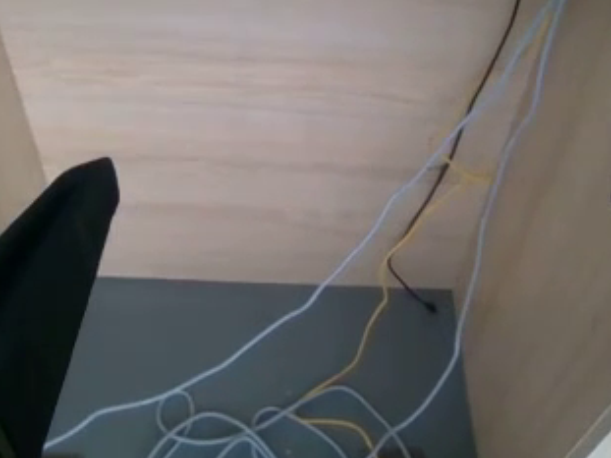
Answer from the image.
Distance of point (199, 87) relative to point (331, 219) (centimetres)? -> 32.1
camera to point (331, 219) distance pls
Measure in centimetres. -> 109.6
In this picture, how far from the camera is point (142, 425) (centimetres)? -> 106.0
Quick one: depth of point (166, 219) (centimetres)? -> 110.7
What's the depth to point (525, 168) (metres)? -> 0.887
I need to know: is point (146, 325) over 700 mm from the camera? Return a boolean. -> True
